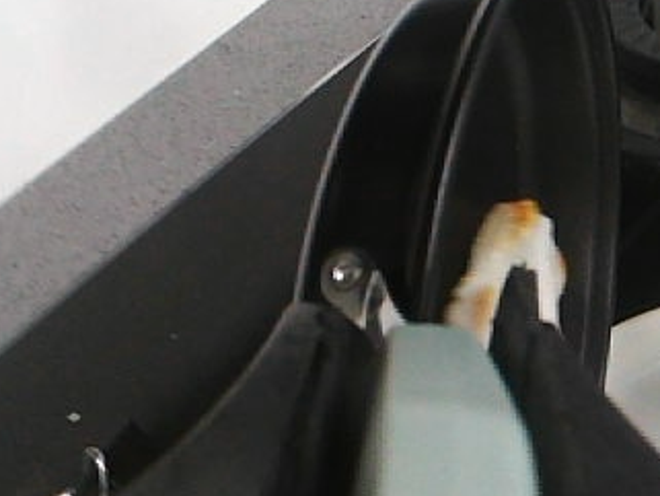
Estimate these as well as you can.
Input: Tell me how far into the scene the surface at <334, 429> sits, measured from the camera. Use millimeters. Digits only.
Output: 100
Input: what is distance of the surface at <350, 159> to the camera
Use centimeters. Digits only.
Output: 15.2
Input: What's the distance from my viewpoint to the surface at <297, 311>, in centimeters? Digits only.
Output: 12.1
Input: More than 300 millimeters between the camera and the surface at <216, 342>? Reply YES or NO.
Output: YES.
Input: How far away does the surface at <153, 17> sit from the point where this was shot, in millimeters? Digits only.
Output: 599
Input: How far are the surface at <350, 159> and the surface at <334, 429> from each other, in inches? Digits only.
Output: 2.4
